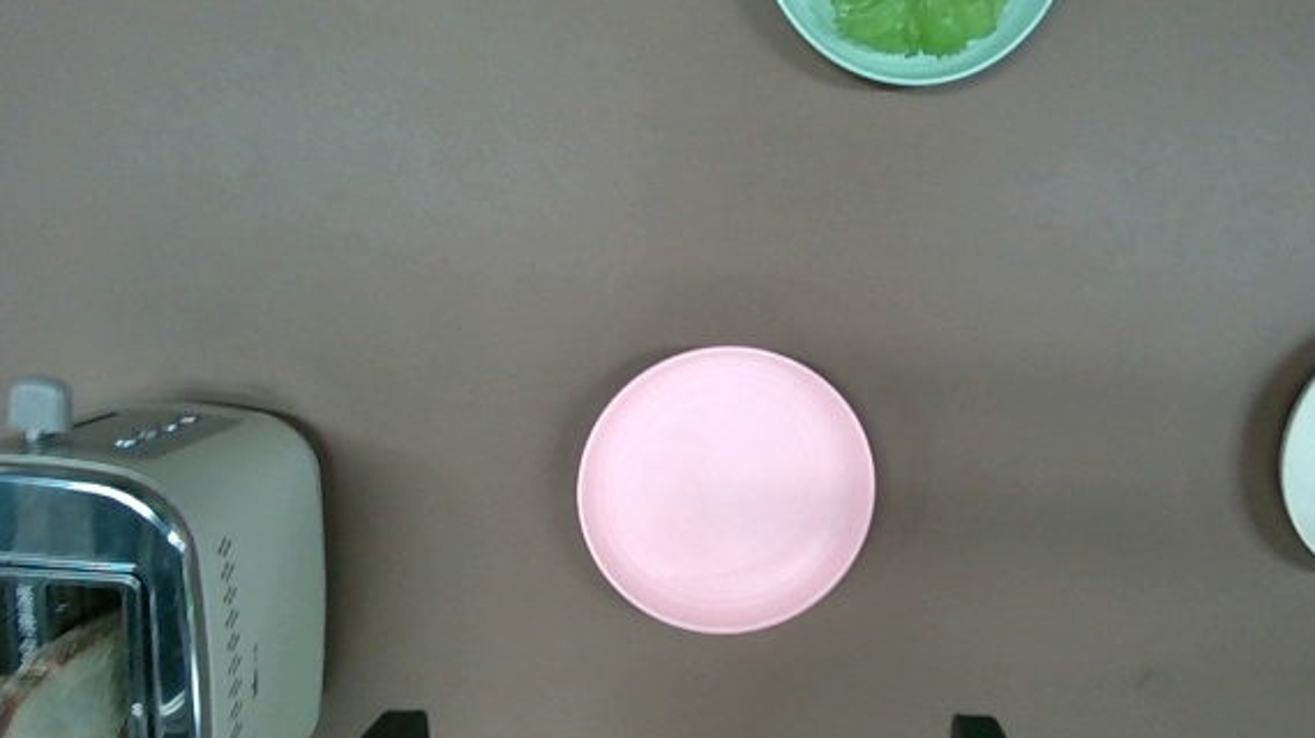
Determine whether the pink plate seen at (725, 469) is narrower than 9 centimetres.
Answer: no
